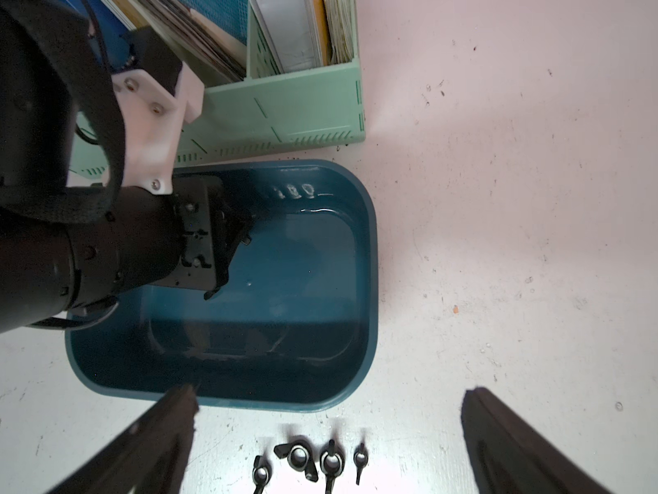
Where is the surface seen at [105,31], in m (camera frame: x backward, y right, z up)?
(-0.220, -0.176, 0.158)

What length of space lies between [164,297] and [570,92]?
1.428 feet

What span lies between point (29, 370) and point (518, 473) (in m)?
0.437

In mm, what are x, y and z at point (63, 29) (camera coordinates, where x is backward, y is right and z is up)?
(-95, -90, 69)

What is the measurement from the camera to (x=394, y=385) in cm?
23.4

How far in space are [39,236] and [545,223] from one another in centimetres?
33.3

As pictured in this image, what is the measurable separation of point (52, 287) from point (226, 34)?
0.668 ft

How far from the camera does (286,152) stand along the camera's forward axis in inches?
11.64

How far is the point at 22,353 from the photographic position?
30.4 centimetres

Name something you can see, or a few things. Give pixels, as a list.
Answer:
- box [371,277]

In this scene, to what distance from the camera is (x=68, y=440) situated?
10.88 inches

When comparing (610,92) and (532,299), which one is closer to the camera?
(532,299)

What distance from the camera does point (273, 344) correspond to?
0.256 metres

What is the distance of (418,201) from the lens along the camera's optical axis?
0.259 m

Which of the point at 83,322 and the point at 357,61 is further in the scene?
the point at 357,61

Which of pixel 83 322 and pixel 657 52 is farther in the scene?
pixel 657 52

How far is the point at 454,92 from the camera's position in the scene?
0.274 meters

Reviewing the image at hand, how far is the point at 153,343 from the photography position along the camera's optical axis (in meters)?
0.275
